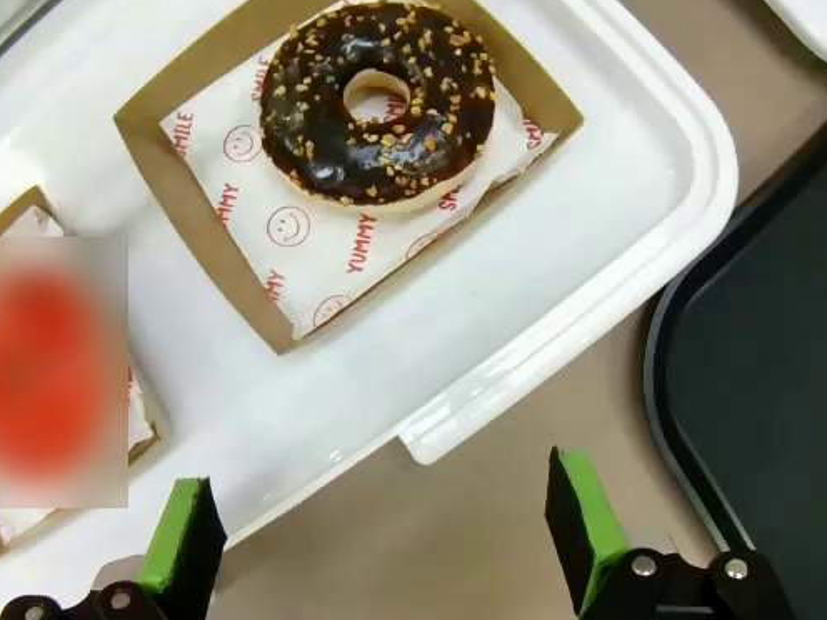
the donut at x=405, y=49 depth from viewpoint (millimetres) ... 217
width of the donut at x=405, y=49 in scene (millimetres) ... 90
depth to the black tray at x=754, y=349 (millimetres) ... 211
